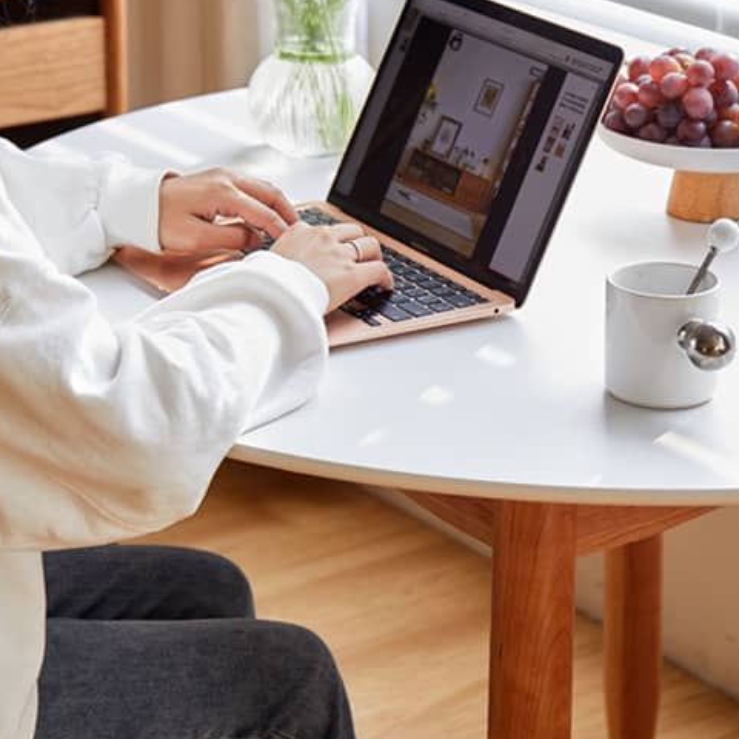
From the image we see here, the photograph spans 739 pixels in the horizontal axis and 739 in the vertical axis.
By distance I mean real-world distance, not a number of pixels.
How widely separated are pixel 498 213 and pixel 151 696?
1.57 feet

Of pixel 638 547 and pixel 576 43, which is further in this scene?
pixel 638 547

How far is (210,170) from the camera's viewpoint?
5.19 ft

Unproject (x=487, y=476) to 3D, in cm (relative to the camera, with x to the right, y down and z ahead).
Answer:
(8, 7, 120)

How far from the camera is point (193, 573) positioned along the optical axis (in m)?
1.51

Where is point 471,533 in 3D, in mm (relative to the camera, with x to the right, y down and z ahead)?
(75, 120, 1352)

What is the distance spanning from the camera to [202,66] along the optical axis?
113 inches

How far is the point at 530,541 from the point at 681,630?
1.07 metres

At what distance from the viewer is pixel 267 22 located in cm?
270

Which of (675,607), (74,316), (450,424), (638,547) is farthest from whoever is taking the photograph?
(675,607)

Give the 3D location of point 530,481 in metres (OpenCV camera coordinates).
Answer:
(0.10, 0.07, 1.19)

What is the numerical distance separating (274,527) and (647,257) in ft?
3.96

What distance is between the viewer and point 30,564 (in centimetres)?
116

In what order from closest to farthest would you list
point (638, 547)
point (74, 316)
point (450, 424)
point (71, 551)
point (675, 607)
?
point (74, 316) < point (450, 424) < point (71, 551) < point (638, 547) < point (675, 607)

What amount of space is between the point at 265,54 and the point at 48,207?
1.18 meters

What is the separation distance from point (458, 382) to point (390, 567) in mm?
1238

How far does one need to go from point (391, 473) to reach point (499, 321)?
0.27 m

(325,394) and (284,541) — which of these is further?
(284,541)

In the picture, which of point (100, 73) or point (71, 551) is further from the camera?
point (100, 73)

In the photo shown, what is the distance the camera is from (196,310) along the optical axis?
4.20 ft

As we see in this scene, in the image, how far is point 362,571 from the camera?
254 centimetres

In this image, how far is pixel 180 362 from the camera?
1.14 meters

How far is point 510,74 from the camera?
4.89 feet
